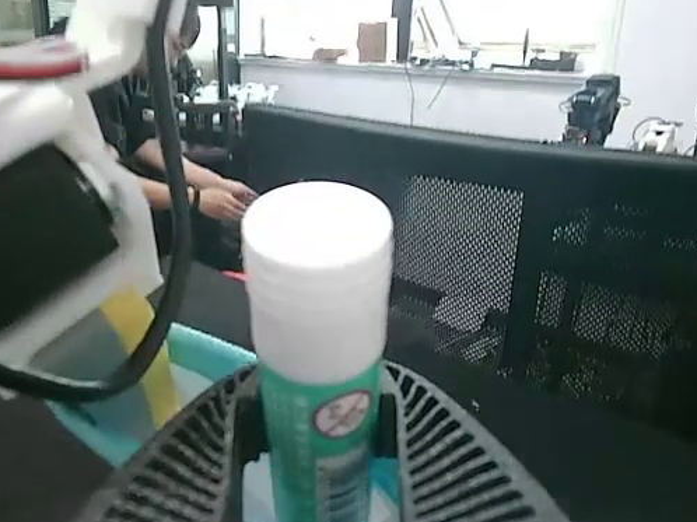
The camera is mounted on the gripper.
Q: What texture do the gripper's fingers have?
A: They have rows of ribs with slots between them.
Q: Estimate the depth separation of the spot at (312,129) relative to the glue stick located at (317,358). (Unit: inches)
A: 15.2
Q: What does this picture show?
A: A ribbed black gripper holds a green and white tube above a teal container, with a dark mesh partition and a person's arms in the background.
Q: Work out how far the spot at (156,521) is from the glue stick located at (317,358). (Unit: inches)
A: 1.3
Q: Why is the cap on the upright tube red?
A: It isn't red; it's white.
